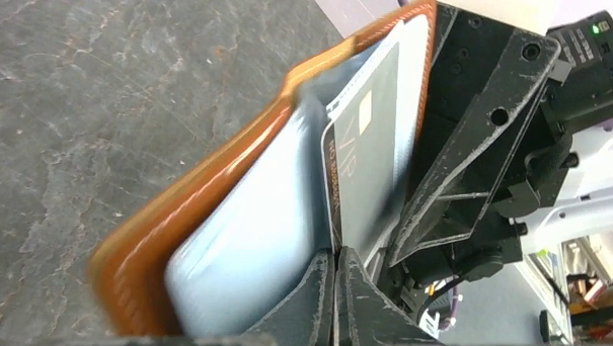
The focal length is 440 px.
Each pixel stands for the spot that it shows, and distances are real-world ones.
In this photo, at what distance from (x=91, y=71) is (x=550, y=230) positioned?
0.416m

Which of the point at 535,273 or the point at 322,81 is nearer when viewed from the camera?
the point at 322,81

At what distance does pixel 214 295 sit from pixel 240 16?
448mm

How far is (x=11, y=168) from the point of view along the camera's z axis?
10.75 inches

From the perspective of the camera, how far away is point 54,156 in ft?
0.961

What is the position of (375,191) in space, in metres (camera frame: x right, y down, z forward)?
(0.026, 0.007, 0.166)

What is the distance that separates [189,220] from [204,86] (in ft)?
1.093

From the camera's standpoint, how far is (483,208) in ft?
0.709

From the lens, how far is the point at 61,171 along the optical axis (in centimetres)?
29.2

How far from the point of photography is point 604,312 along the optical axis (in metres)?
2.878

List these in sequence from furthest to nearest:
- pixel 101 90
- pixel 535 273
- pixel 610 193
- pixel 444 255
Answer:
pixel 535 273 → pixel 444 255 → pixel 610 193 → pixel 101 90

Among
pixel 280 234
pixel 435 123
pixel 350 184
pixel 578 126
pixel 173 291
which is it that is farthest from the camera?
pixel 578 126

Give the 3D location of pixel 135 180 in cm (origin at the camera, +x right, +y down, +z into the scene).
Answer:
(-12.2, 0.6, 32.5)

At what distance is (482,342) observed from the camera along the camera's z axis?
586 millimetres

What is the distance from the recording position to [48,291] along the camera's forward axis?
0.841 feet

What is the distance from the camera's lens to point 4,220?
25.8 centimetres

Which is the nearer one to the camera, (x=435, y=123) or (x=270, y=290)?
(x=270, y=290)

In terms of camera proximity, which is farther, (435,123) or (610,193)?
(610,193)

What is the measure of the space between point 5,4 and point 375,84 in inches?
11.66

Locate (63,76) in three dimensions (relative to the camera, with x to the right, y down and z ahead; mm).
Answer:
(-168, -67, 322)

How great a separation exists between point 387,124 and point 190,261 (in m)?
0.092

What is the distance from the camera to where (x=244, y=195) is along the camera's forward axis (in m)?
0.106

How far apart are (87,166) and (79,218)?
1.49 inches
